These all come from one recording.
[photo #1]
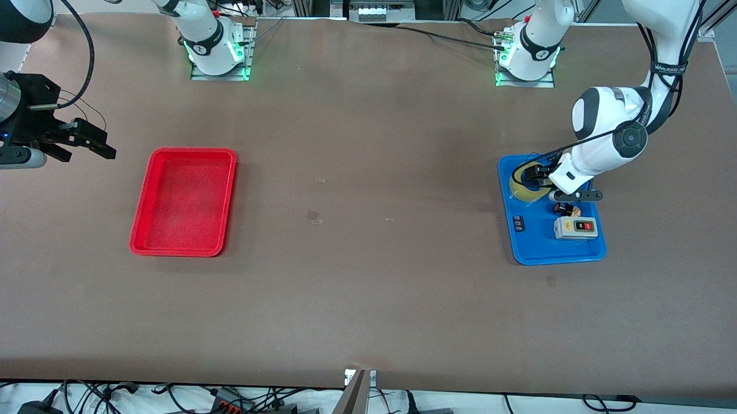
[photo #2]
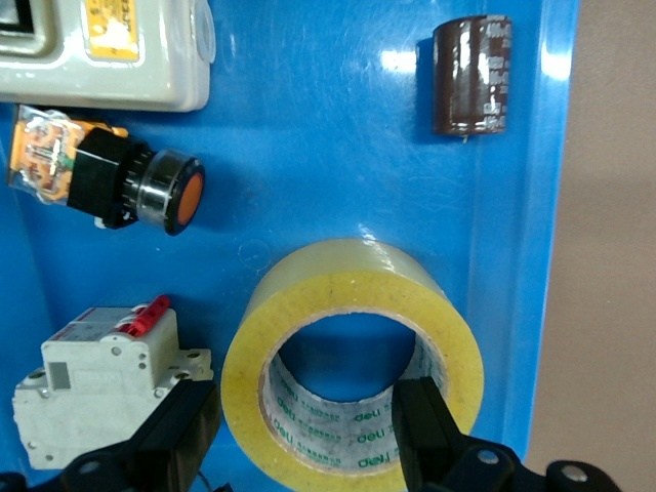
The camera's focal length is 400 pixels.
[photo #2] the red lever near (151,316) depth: 18.2 centimeters
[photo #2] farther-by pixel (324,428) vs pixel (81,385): 2.8 centimeters
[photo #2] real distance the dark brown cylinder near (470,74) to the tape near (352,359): 14.7 centimeters
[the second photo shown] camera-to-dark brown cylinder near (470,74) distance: 15.1 centimeters
